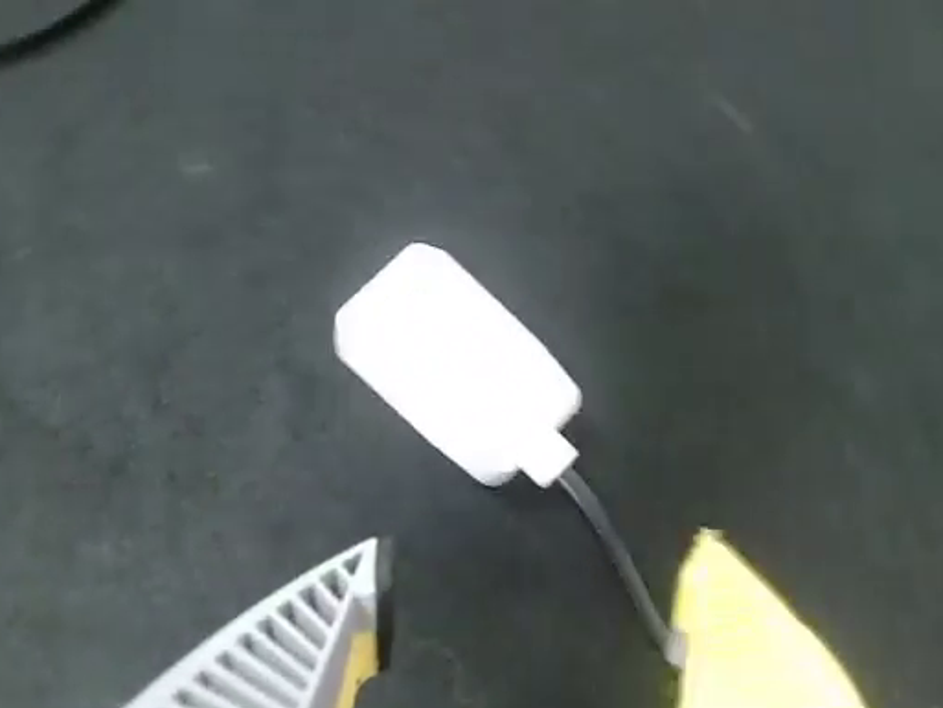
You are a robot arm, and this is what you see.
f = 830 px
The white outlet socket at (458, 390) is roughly 3.4cm across.
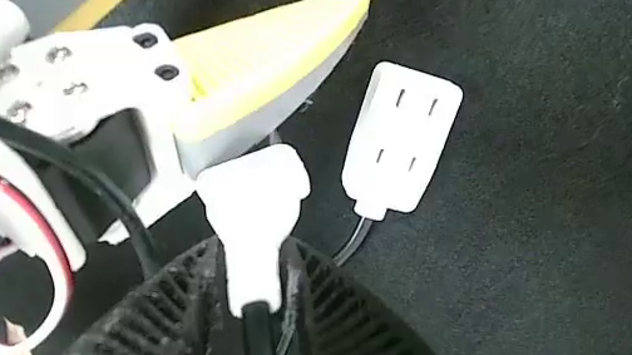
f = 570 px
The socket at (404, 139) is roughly 3.2cm across.
